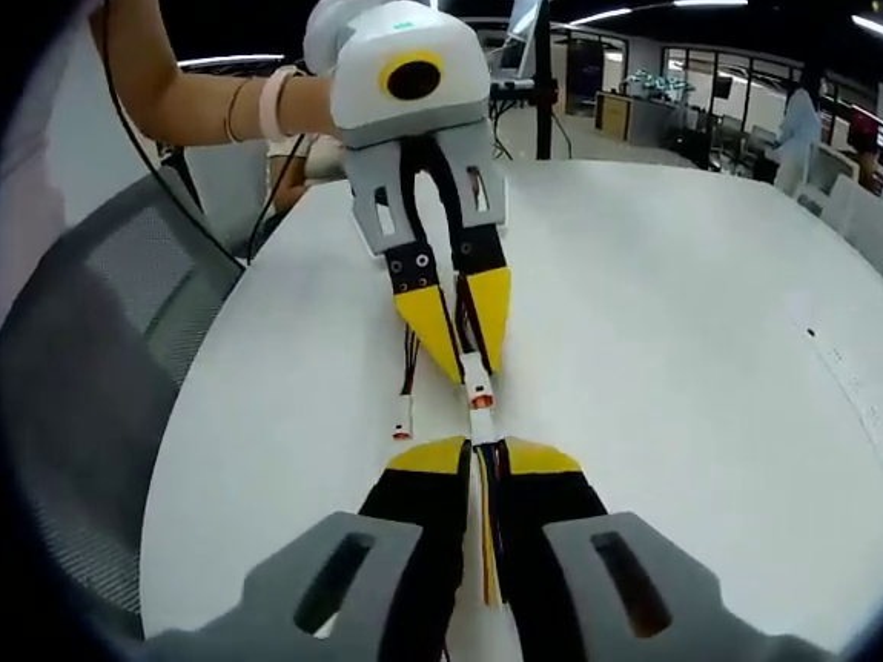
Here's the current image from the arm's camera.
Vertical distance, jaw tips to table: 0.040 m.
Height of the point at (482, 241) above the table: 0.088 m.
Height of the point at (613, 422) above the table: 0.000 m.
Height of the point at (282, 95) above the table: 0.174 m.
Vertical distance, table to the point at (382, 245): 0.090 m.
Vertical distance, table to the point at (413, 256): 0.085 m.
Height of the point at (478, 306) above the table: 0.067 m.
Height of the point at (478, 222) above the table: 0.095 m.
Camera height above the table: 0.163 m.
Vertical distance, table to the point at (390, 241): 0.091 m.
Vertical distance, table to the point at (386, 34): 0.186 m.
